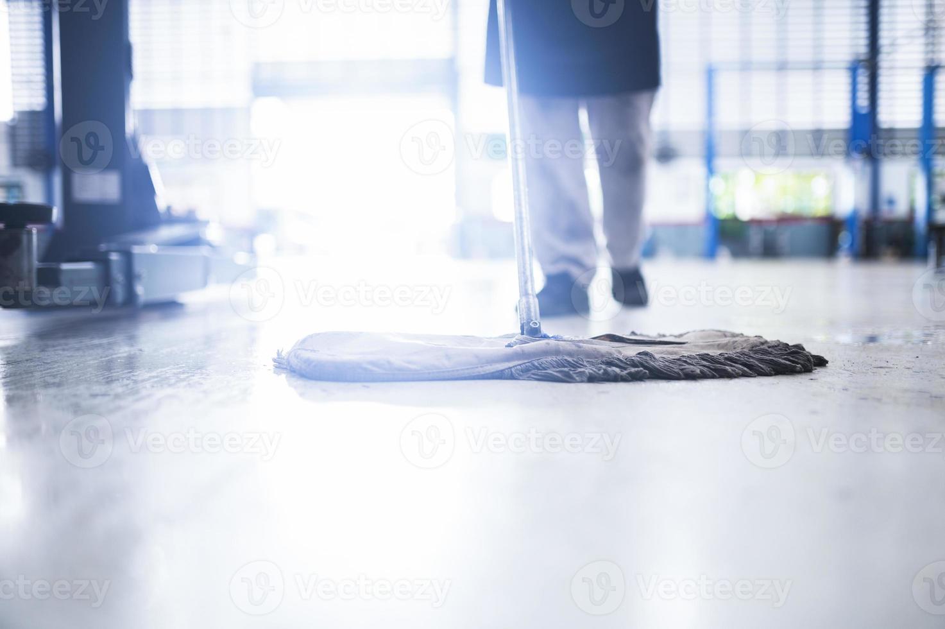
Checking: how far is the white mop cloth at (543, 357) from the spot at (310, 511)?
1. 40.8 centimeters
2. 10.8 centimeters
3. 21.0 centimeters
1
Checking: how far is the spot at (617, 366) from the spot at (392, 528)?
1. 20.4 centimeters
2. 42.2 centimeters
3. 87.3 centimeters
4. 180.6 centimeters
2
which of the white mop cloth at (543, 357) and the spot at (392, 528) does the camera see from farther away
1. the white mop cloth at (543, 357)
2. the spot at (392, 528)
1
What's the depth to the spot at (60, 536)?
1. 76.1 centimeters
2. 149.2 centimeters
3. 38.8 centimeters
1
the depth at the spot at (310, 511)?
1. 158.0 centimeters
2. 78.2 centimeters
2
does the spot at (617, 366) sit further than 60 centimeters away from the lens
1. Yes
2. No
1
